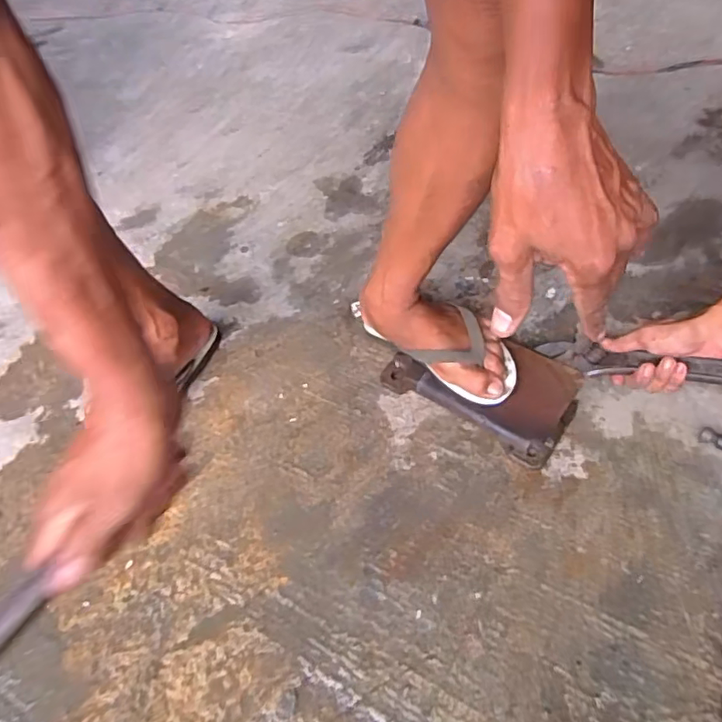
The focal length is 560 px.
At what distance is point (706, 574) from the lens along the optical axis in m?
0.534

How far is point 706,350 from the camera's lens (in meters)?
0.567

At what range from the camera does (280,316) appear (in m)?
0.853

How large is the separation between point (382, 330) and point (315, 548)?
0.260 metres

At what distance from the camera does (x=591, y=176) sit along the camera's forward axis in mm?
289

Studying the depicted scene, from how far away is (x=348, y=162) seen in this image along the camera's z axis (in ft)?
3.559

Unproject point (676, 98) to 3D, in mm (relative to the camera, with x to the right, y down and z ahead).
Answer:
(667, -554, 1053)

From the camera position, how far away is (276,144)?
116.9 centimetres

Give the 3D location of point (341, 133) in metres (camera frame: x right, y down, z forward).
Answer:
(-0.030, -0.480, 1.152)

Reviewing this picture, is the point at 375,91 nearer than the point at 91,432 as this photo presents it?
No

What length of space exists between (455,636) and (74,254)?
0.468 meters

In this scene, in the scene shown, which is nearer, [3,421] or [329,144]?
[3,421]

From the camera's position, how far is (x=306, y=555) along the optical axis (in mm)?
635

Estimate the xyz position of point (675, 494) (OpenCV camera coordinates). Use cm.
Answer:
(35.2, 14.6, 58.3)

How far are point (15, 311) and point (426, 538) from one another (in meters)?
0.780

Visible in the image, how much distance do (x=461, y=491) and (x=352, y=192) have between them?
61.5 cm

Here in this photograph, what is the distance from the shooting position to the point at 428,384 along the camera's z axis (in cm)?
67.3

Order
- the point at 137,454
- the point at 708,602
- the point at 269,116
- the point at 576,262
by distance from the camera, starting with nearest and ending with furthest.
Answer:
the point at 576,262 < the point at 137,454 < the point at 708,602 < the point at 269,116

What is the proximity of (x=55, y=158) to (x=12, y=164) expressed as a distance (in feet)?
0.071

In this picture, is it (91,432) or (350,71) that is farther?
(350,71)

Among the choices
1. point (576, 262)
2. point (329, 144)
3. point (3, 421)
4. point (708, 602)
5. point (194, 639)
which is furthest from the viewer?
point (329, 144)

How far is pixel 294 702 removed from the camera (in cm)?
55.4

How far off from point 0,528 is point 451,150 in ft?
2.248
